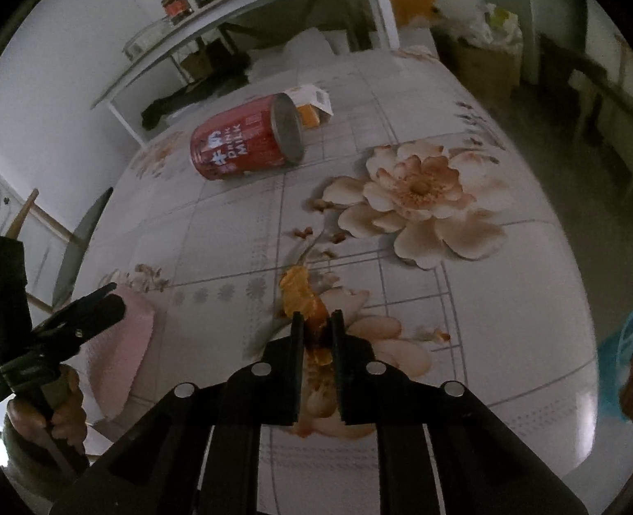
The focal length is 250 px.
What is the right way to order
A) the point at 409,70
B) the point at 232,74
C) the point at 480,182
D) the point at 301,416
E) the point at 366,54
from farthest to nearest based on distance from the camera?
the point at 232,74, the point at 366,54, the point at 409,70, the point at 480,182, the point at 301,416

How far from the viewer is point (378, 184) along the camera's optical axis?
17.2cm

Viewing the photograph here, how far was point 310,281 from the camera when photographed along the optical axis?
0.151 meters

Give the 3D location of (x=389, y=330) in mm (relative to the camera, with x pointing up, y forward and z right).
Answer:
(-37, 121, 37)

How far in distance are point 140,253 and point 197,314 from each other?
14.1 cm

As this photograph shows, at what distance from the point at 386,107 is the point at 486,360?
244mm

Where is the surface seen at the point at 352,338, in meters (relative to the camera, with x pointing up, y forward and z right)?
(-0.031, 0.094, 0.014)

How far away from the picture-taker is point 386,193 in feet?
0.544

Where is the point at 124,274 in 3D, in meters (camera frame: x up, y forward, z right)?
(-0.019, 0.230, -0.221)

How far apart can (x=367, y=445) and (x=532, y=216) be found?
0.169 meters

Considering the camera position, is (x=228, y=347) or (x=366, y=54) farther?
(x=366, y=54)

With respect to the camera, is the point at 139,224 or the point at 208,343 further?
the point at 139,224

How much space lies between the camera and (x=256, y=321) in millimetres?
149

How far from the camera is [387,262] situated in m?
0.141

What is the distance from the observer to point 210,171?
7.99 inches

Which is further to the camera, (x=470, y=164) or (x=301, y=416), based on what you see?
(x=470, y=164)

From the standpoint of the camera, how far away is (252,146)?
17.7 cm

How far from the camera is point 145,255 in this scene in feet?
0.754

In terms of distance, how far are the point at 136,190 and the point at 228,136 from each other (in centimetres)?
29.8

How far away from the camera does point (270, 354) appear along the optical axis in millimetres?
85

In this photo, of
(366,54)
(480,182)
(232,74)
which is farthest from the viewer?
(232,74)

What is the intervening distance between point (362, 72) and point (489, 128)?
0.212 meters

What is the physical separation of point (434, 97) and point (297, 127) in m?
0.156
